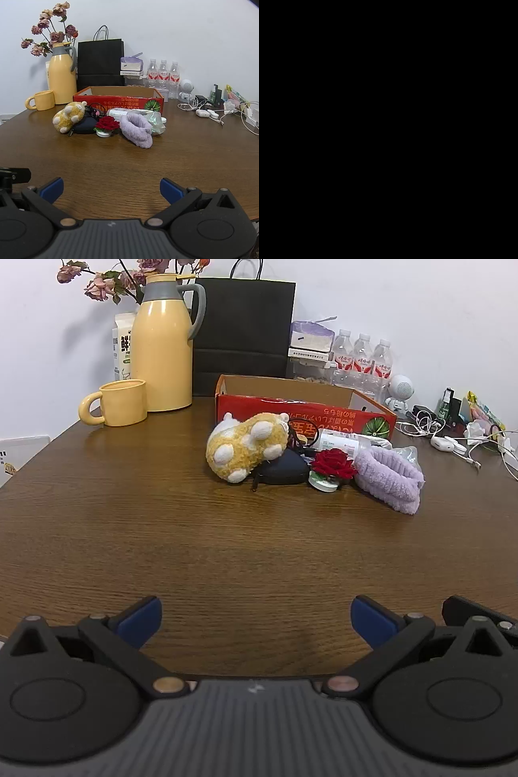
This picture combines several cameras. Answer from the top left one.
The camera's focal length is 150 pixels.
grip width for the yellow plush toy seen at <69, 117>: 5.0cm.
